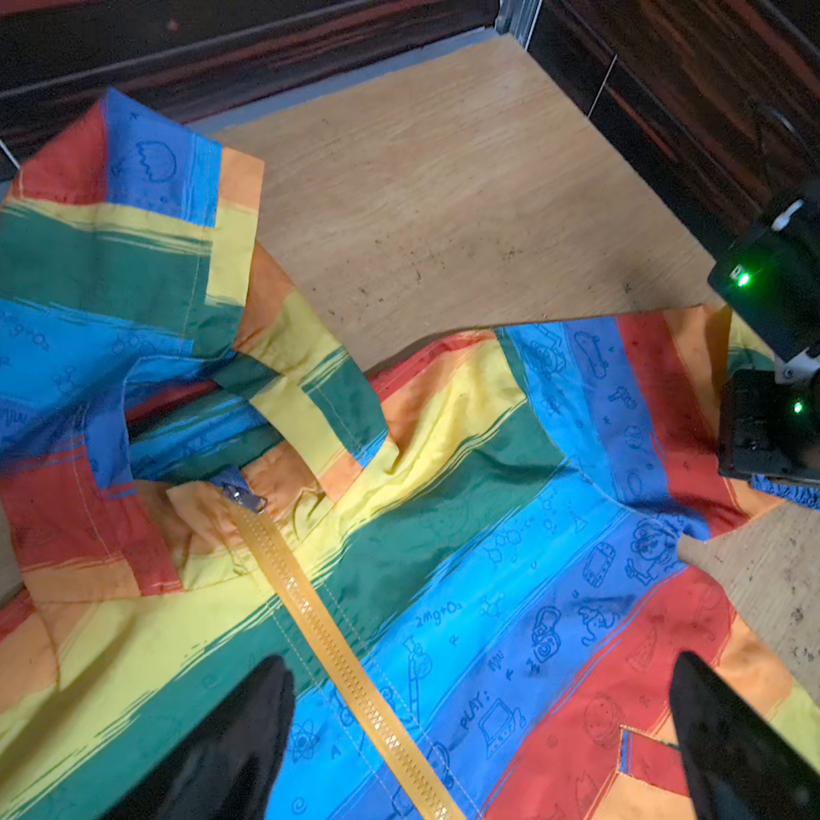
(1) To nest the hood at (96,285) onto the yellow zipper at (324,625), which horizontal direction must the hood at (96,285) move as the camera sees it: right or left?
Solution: right
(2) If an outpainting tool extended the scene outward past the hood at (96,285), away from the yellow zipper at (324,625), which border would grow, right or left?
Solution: left
